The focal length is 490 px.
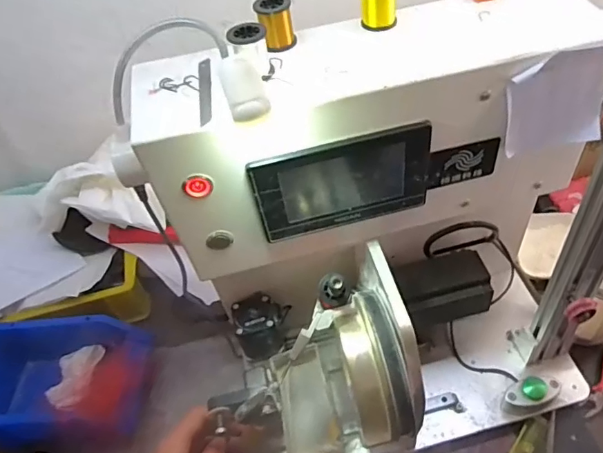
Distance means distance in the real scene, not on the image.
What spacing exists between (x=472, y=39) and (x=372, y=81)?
0.279 feet

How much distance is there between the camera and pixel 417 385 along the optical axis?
365 mm

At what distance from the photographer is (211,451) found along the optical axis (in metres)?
0.444

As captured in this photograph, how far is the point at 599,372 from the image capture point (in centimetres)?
52.0

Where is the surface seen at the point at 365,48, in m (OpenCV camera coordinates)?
(0.048, -0.131, 0.370)

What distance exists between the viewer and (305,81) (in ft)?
1.143

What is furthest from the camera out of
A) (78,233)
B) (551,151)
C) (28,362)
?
(78,233)

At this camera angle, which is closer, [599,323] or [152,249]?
[599,323]

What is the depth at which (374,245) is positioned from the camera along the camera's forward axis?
41.7 cm

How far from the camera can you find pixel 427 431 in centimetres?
48.3

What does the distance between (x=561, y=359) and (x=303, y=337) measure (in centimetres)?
30.4

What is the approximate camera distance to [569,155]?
0.423m

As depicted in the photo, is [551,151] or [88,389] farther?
[88,389]

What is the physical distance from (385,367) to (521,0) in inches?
12.04

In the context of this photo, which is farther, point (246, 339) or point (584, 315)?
point (246, 339)

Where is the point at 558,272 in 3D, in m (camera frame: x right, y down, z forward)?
(0.226, 0.041, 0.420)

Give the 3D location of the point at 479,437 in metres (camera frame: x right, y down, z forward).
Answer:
(0.184, 0.217, 0.490)

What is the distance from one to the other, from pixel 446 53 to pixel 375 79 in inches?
2.26

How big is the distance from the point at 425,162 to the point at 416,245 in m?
0.174

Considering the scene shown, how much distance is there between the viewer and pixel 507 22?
0.368 metres

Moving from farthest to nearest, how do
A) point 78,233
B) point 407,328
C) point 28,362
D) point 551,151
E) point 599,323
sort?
point 78,233 → point 28,362 → point 599,323 → point 551,151 → point 407,328

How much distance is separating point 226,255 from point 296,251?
0.061 metres

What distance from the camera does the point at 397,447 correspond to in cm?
46.6
